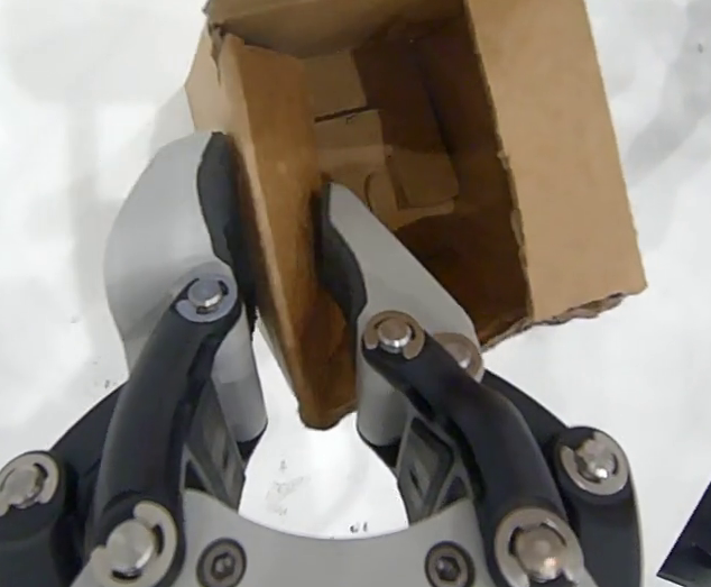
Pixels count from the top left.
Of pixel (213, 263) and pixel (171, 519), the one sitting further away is pixel (213, 263).
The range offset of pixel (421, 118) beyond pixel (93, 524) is 69mm.
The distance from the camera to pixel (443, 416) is 77mm.
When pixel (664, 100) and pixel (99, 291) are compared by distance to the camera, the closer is pixel (99, 291).
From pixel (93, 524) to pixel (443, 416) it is 45mm.
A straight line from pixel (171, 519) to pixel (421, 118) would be 106mm long.
